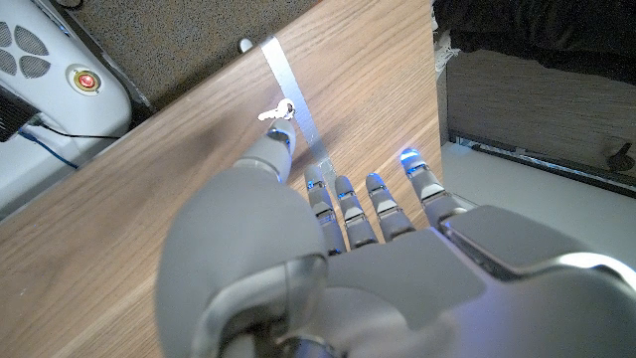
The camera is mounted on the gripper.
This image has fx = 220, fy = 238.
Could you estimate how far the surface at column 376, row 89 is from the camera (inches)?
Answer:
11.5 in
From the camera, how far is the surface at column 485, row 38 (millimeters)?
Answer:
821 mm
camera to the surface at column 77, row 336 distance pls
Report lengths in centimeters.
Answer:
22.5 cm
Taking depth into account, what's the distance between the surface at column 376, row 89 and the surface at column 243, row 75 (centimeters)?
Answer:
16.9 cm
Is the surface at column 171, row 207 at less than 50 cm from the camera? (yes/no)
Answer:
Yes
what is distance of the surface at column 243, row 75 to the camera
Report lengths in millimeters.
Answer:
209 mm
